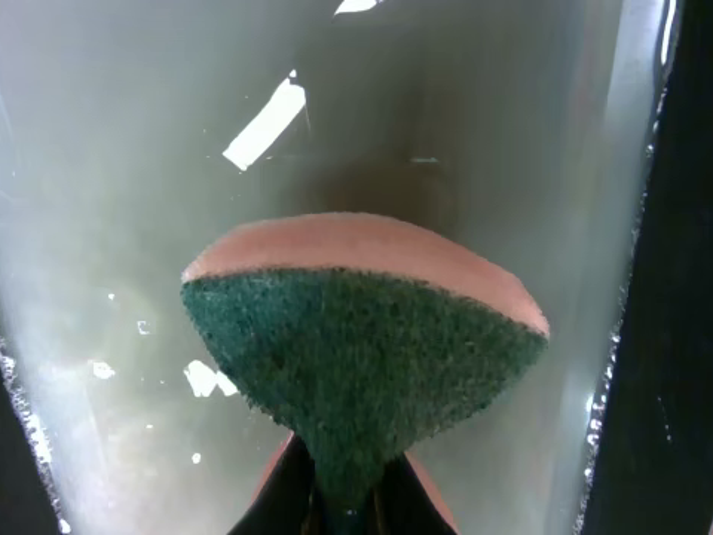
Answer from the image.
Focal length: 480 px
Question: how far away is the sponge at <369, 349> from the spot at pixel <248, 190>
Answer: About 6.5 centimetres, straight-line.

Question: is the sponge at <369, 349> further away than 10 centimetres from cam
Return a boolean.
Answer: false

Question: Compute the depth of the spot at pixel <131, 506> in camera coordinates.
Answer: Approximately 15.7 centimetres.

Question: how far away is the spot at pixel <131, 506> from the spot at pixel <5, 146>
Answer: Roughly 11.7 centimetres in a straight line.

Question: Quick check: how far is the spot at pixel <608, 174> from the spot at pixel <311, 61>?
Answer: Just about 7.5 centimetres.

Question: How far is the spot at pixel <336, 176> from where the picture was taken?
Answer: Looks like 11.7 centimetres.

